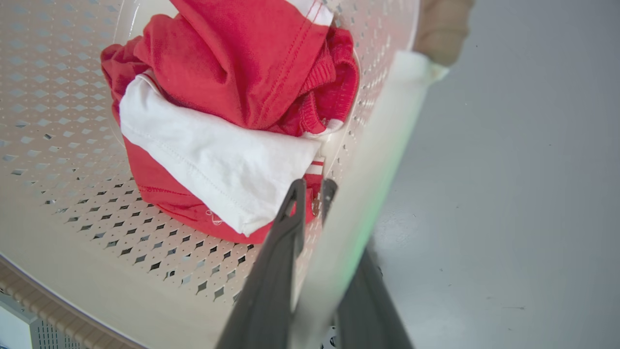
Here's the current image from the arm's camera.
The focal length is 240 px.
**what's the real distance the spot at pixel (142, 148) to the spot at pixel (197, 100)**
6.1 cm

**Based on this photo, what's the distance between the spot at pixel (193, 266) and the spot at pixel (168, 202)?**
5.8 cm

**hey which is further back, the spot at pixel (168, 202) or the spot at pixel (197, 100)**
The spot at pixel (168, 202)

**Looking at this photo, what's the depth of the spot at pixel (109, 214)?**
20.1 cm

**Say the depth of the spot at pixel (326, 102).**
18.8 cm

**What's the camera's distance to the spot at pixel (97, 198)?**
20.4 cm

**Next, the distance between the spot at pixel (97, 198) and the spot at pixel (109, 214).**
1.9 cm

